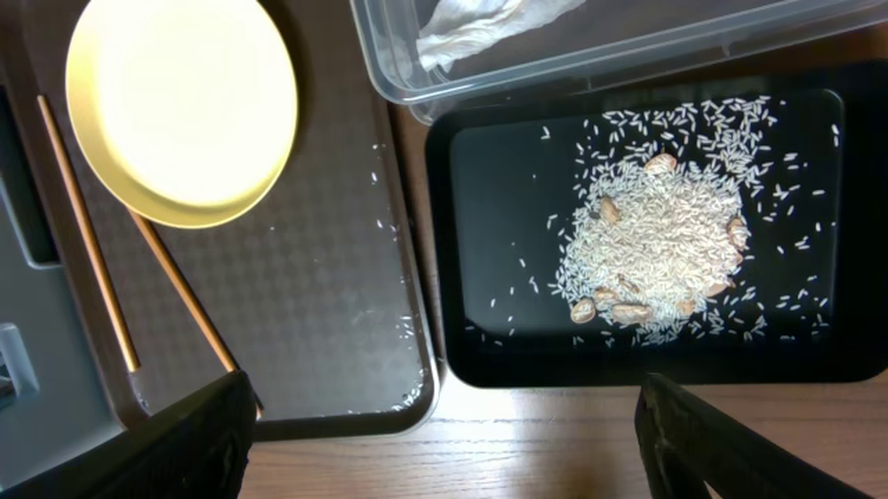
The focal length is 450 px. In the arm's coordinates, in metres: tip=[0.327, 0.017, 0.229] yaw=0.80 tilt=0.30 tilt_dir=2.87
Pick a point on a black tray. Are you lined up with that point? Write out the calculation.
Black tray: at (489, 216)
Spot straight below the gripper: (490, 242)
Offset right in the picture ≈ -0.001 m
Offset up in the picture ≈ 0.018 m
Picture right, in the arm's axes = (cos(yaw), sin(yaw)) = (cos(0.80), sin(0.80)) = (0.697, 0.717)
Picture up, in the arm's axes = (-sin(yaw), cos(yaw)) = (-0.717, 0.697)
Move = offset right * picture right + offset up * picture up = -0.001 * (0.697, 0.717) + 0.018 * (-0.717, 0.697) = (-0.014, 0.012) m
Target = tip + move = (0.327, 0.017) + (-0.014, 0.012) = (0.313, 0.029) m
Length of the move = sqrt((-0.014)^2 + 0.012^2) = 0.018 m
Lined up (within 0.02 m)? 0.018 < 0.02, so yes
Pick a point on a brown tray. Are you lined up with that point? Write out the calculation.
Brown tray: at (300, 275)
Spot straight below the gripper: (490, 242)
Offset right in the picture ≈ -0.149 m
Offset up in the picture ≈ -0.030 m
Picture right, in the arm's axes = (cos(yaw), sin(yaw)) = (cos(0.80), sin(0.80)) = (0.697, 0.717)
Picture up, in the arm's axes = (-sin(yaw), cos(yaw)) = (-0.717, 0.697)
Move = offset right * picture right + offset up * picture up = -0.149 * (0.697, 0.717) + (-0.030) * (-0.717, 0.697) = (-0.082, -0.128) m
Target = tip + move = (0.327, 0.017) + (-0.082, -0.128) = (0.245, -0.111) m
Length of the move = sqrt((-0.082)^2 + (-0.128)^2) = 0.152 m
Lined up (within 0.02 m)? 0.152 >= 0.02, so no
